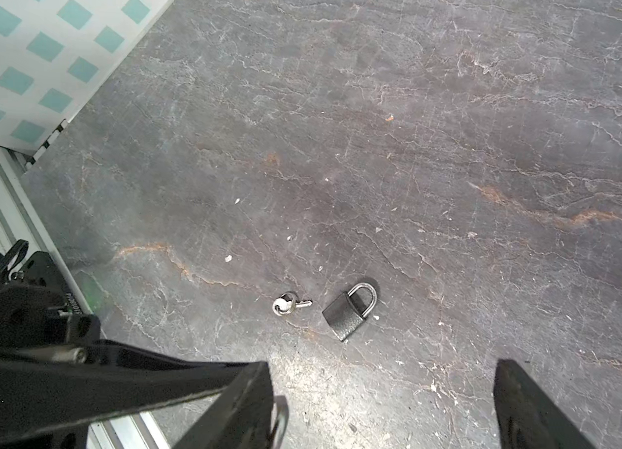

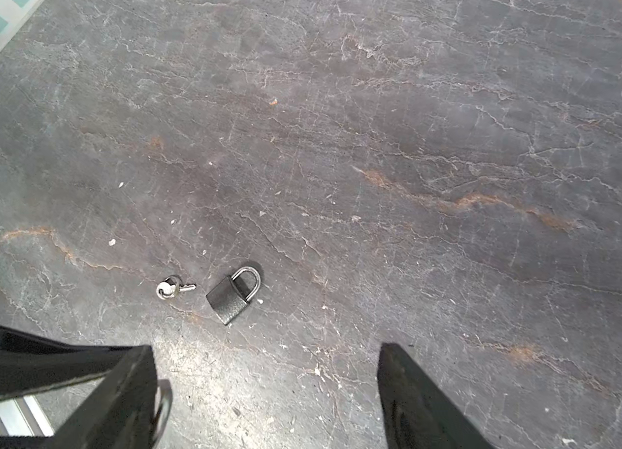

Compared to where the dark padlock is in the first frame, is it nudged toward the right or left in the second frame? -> left
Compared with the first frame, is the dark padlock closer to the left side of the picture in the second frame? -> yes
